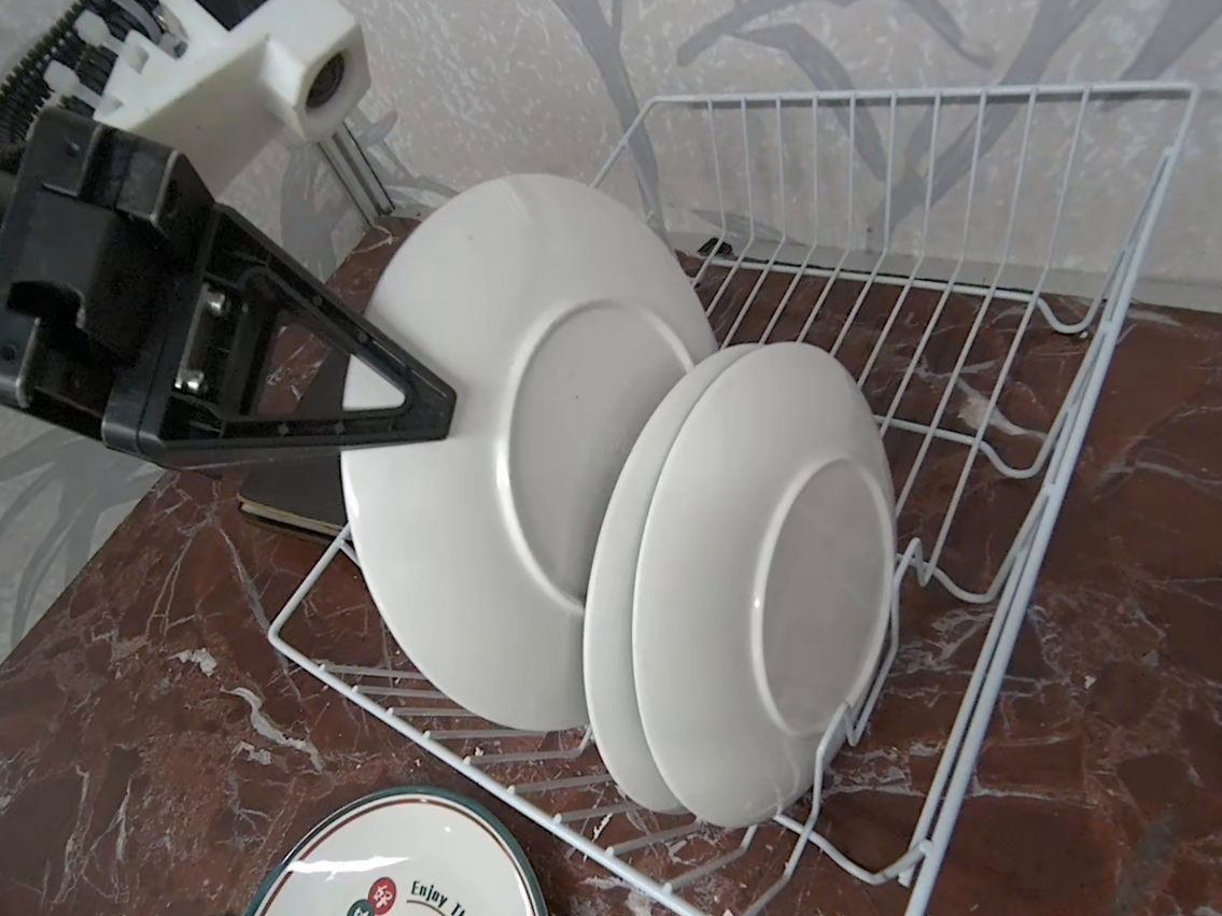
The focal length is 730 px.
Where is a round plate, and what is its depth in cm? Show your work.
Location: (537, 296)
Opposite edges: (422, 671), (589, 188)
Apparent size = √((589 − 422)² + (671 − 188)²) = 511 px
Actual size ≈ 18.1 cm
Depth = focal length × actual size ÷ apparent size = 730 × 18.1 ÷ 511 = 25.9 cm
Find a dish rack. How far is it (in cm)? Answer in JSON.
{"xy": [925, 228], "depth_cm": 53.4}
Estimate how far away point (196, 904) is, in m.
0.461
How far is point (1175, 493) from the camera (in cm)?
38.7
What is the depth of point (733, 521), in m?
0.270
